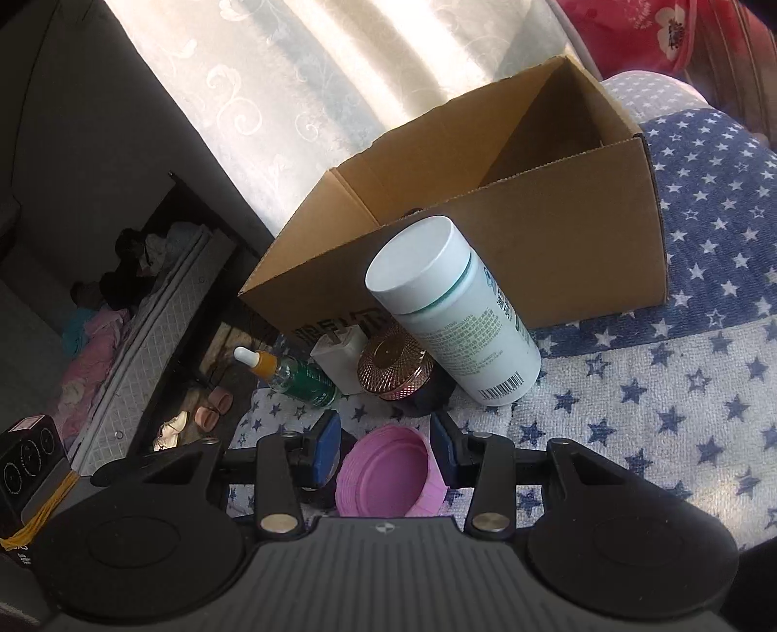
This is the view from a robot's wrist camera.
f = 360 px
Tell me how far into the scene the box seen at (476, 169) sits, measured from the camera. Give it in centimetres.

~35.5 centimeters

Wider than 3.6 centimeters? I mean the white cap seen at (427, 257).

Yep

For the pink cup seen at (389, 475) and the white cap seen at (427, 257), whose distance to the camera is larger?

The pink cup

